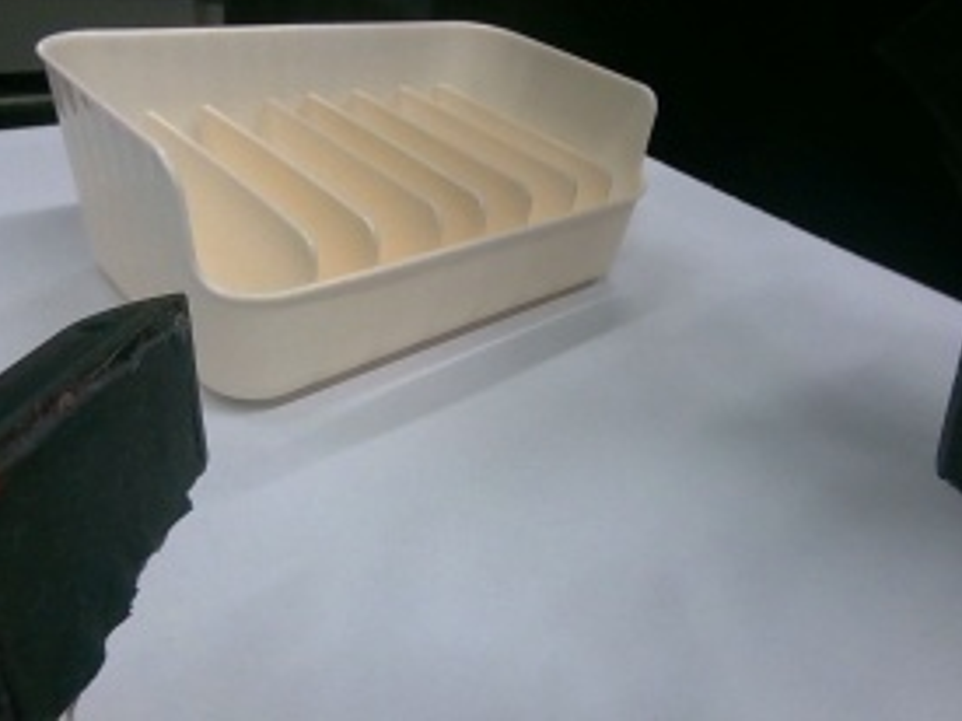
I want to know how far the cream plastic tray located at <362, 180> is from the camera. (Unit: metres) 0.301
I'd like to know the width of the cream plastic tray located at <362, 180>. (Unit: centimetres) 22.7
